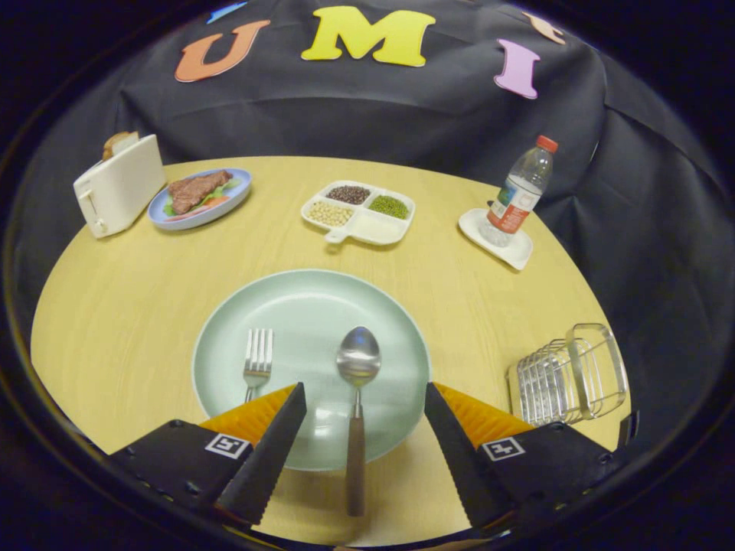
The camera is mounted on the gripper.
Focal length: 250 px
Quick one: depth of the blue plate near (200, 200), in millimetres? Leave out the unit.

317

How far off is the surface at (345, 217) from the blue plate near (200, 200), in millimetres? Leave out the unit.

248

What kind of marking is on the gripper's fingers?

Each finger has a square black-and-white marker, like a small coded tag.

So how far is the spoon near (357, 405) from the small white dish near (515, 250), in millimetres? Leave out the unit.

372

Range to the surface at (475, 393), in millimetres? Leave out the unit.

186

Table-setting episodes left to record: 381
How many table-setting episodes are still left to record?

381 episodes

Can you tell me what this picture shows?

A two-fingered gripper reaches over a round wooden table set with dishes, cutlery, food and a bottle, in front of a dark cloth with colourful letters.

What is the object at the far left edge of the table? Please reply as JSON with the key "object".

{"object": "white toaster with bread in it"}

